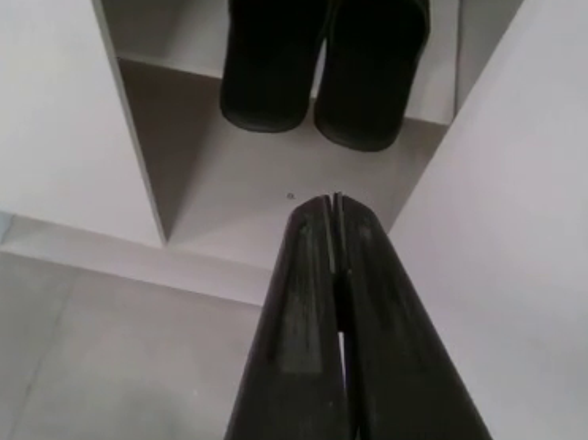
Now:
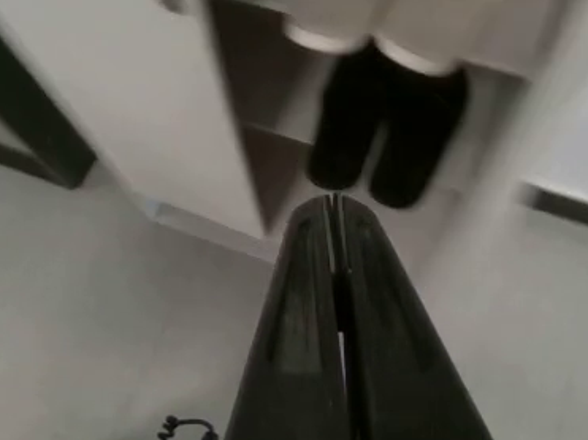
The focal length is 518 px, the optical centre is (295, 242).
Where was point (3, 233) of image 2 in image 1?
out of view
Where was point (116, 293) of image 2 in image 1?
out of view
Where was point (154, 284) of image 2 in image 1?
[6, 333]
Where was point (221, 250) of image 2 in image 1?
[99, 276]
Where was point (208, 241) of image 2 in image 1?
[80, 266]
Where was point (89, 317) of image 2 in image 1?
out of view
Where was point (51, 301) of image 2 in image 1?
out of view
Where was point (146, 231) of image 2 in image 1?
out of view
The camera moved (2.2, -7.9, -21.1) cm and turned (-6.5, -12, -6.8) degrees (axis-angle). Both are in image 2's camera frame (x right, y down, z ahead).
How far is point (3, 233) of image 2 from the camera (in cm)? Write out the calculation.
Match in image 1: out of view, so can't triangulate
Depth by eye ≈ 104.1 cm
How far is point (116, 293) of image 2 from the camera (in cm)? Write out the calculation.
Match in image 1: out of view, so can't triangulate
Depth by eye ≈ 99.3 cm
